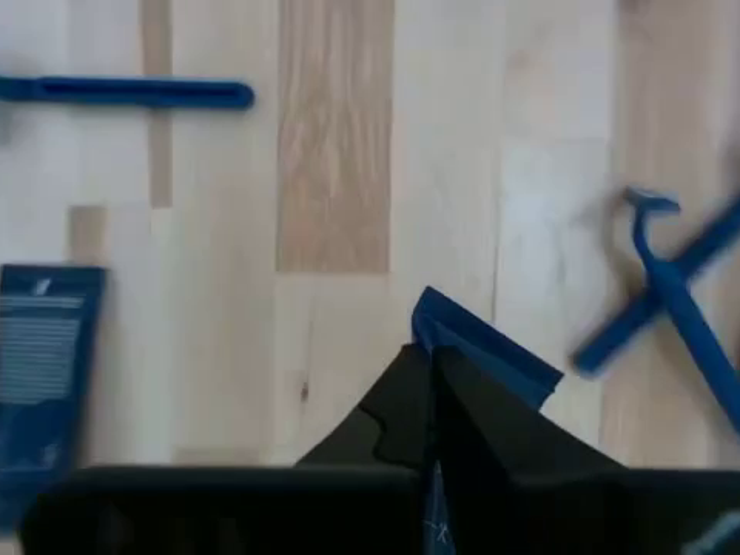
The distance between the camera and the surface at (50, 472) comes out to 186 mm.
The distance from the single blue razor at (105, 93) to the surface at (731, 232) is 239 mm.
The camera depth at the single blue razor at (105, 93) is 189 mm.
The camera depth at the surface at (731, 232) is 180 mm.
The 3D distance between the surface at (594, 28) and the surface at (50, 472) comes to 262 mm.
In camera coordinates, the surface at (594, 28) has a depth of 185 mm.
The distance from the camera to the surface at (396, 301) is 192 mm.
A straight line from the surface at (529, 201) to the surface at (396, 301) would be 63 mm long.
